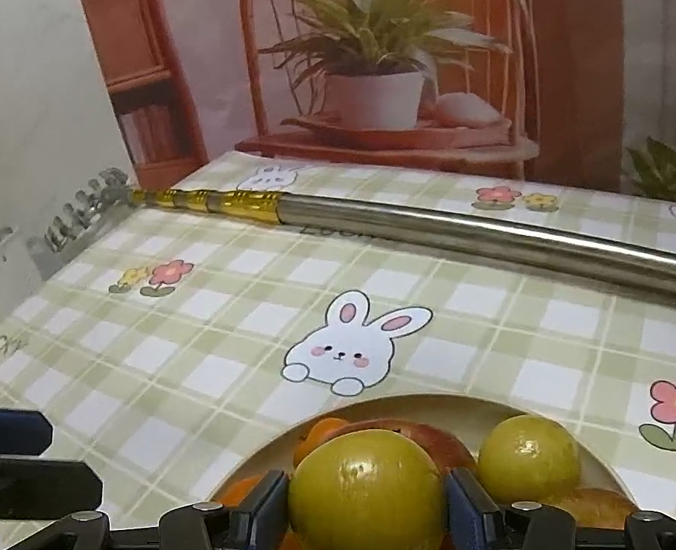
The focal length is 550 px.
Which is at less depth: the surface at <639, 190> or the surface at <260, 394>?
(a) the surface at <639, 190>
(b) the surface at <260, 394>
b
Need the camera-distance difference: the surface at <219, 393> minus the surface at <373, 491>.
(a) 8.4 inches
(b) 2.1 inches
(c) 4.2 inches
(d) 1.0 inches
a
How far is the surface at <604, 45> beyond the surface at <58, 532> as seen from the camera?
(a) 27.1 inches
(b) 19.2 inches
b
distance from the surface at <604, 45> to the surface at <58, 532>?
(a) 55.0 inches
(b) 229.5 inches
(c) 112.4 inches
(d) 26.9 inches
d
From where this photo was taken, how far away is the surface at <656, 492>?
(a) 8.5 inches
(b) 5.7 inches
a
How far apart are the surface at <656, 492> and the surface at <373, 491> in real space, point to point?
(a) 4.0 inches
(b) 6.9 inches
b
